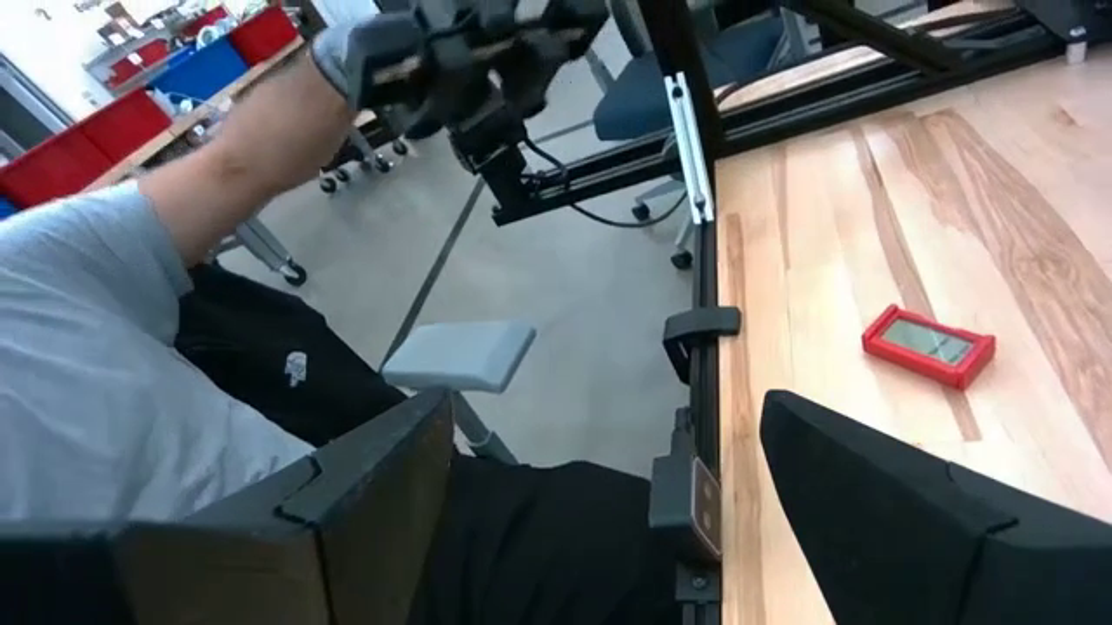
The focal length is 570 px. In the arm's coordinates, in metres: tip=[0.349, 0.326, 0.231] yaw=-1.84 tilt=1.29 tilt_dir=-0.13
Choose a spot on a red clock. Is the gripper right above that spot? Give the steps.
Red clock: at (944, 353)
Going straight down, the gripper lands: below the picture
Error right in the picture ≈ 0.132 m
Error up in the picture ≈ 0.174 m
Picture right, in the arm's axes = (cos(yaw), sin(yaw)) = (cos(-1.84), sin(-1.84)) = (-0.266, -0.964)
Picture up, in the arm's axes = (-sin(yaw), cos(yaw)) = (0.964, -0.266)
Move = error right · picture right + error up · picture up = 0.132 · (-0.266, -0.964) + 0.174 · (0.964, -0.266) = (0.133, -0.174) m
Goal = tip + move = (0.349, 0.326) + (0.133, -0.174) = (0.482, 0.152) m
Length of the move = √(0.133² + (-0.174)²) = 0.219 m
Lined up (within 0.02 m)? 0.219 ≥ 0.02, so no
